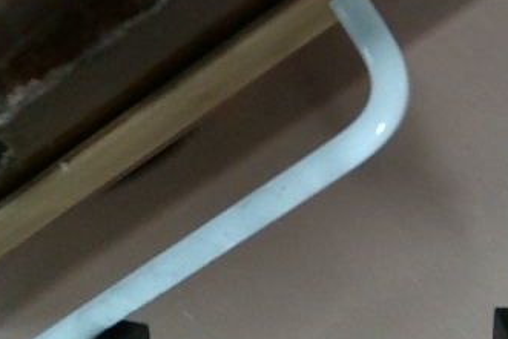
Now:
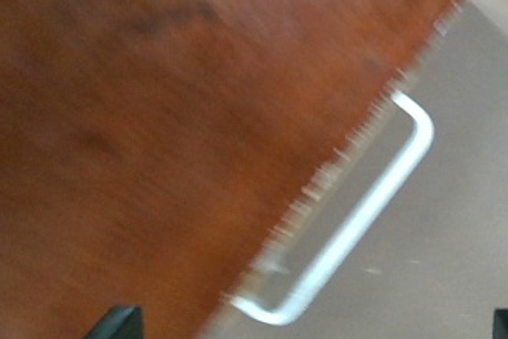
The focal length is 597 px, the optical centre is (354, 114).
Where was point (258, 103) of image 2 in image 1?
out of view
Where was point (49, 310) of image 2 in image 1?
out of view
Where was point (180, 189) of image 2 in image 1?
out of view
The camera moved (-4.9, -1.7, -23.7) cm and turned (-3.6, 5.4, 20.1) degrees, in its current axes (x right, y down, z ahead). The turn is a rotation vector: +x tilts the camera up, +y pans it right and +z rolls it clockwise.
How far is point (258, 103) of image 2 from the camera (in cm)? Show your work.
Same point in image 1: out of view, so can't triangulate
Estimated depth ≈ 30.2 cm
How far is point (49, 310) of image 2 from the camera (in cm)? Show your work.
Same point in image 1: out of view, so can't triangulate
Estimated depth ≈ 31.7 cm
